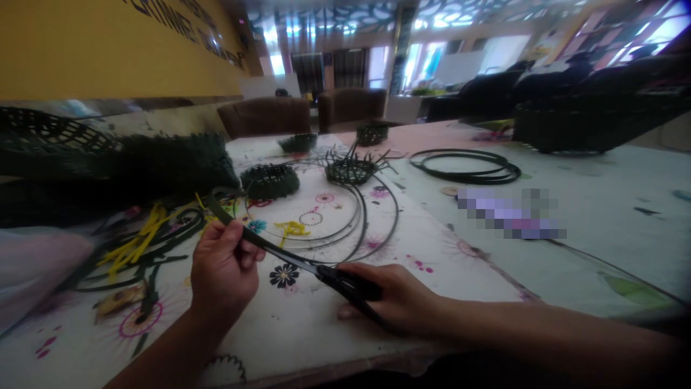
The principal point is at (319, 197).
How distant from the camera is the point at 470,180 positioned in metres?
0.496

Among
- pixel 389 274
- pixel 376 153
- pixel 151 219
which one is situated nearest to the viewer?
pixel 389 274

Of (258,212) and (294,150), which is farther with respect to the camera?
(294,150)

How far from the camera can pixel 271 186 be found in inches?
17.72

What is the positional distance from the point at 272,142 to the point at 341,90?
101.0 cm

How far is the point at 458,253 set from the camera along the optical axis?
290 mm

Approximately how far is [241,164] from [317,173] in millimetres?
397

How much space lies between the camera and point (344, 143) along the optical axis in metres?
0.912

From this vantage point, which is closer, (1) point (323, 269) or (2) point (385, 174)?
(1) point (323, 269)

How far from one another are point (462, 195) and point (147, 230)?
76.7 cm

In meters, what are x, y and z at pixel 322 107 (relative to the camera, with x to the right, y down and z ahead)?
(0.028, -1.058, 1.482)

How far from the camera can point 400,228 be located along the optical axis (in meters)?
0.347

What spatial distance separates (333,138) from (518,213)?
0.884 meters

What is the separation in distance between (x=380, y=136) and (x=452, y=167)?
0.374 m

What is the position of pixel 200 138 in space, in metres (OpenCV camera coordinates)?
(-0.284, -0.188, 0.401)

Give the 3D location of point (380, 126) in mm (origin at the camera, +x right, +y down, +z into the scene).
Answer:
(286, -437, 781)

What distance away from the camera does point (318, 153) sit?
81.1 centimetres

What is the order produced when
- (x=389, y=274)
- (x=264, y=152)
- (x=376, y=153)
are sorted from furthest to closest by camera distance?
(x=264, y=152) > (x=376, y=153) > (x=389, y=274)

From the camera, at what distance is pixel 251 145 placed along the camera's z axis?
1.001m

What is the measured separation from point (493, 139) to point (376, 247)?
0.932 metres

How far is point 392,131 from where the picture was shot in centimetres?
101.8

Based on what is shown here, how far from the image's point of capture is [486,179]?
1.611ft
